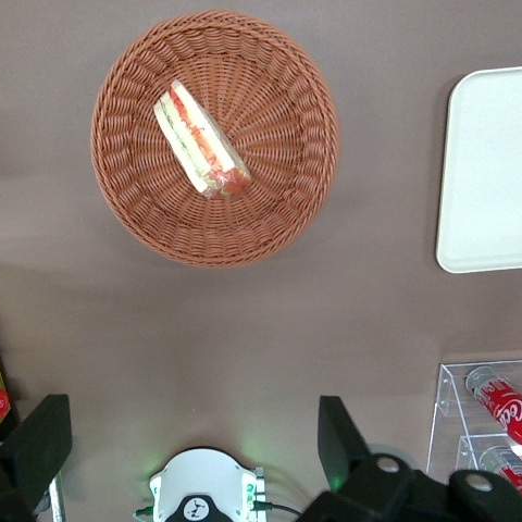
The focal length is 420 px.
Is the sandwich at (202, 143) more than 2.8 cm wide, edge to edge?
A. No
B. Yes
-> B
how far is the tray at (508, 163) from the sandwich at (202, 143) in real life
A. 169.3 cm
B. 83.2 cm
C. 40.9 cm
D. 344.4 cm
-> C
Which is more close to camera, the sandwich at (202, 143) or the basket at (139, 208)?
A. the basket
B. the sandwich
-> B
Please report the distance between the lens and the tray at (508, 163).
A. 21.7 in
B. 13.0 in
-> A
